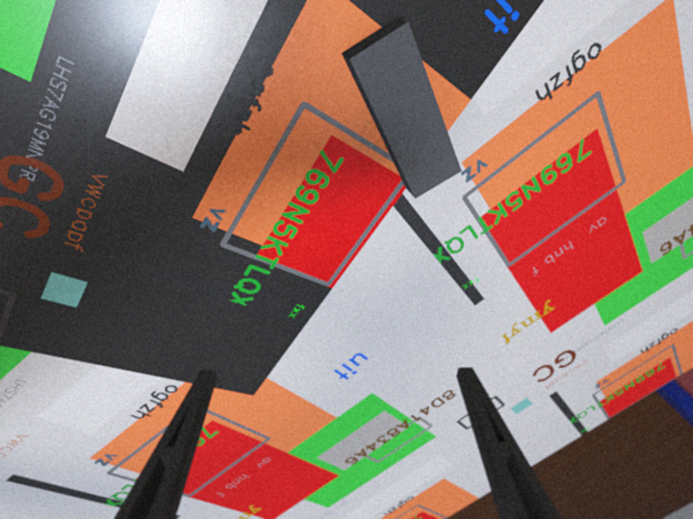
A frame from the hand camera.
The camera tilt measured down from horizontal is 52 deg.
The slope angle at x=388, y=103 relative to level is 0 deg.
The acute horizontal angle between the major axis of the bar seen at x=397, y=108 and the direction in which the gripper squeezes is 62 deg.
